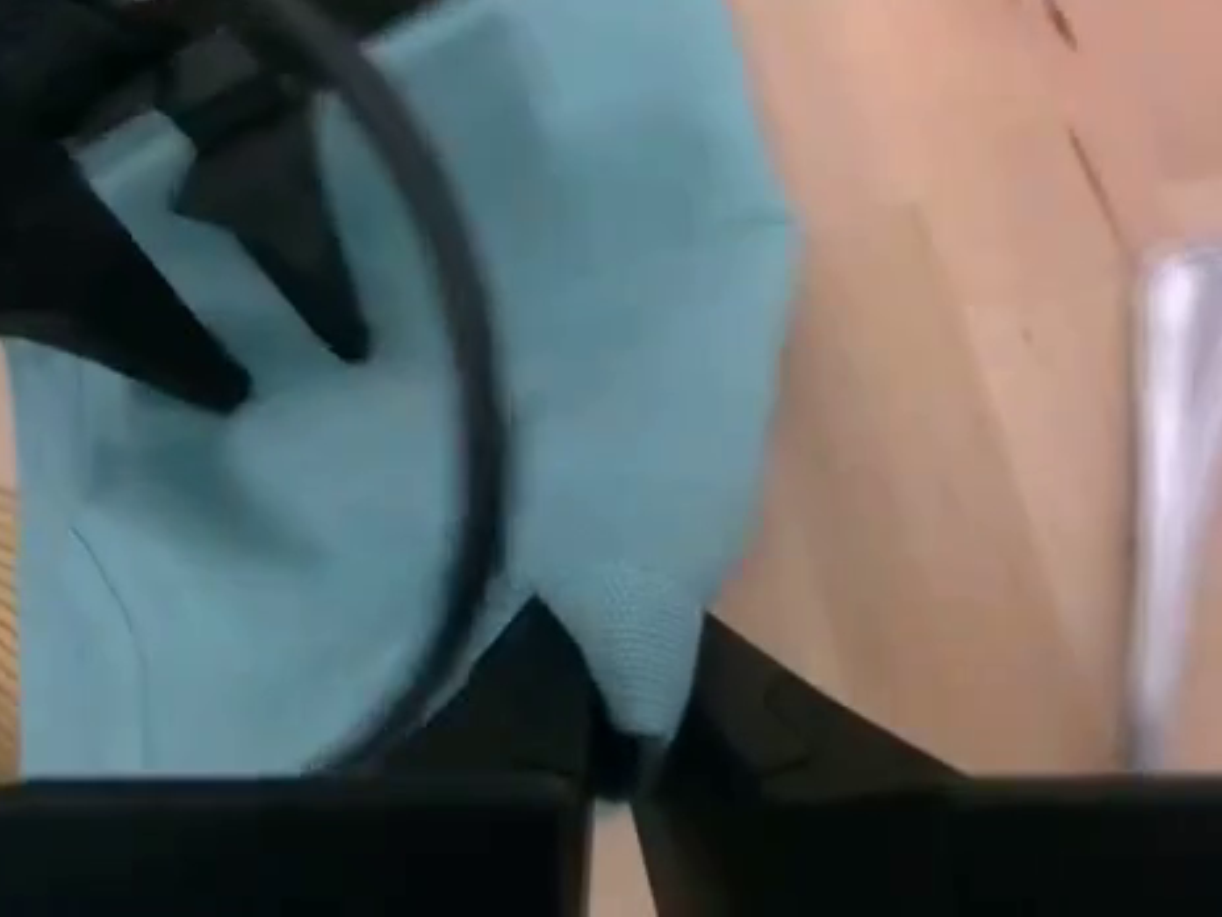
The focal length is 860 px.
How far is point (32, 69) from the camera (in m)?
0.152
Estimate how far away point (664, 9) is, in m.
0.210
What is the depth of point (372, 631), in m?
0.213
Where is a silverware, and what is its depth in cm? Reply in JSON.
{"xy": [1173, 470], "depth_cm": 16.4}
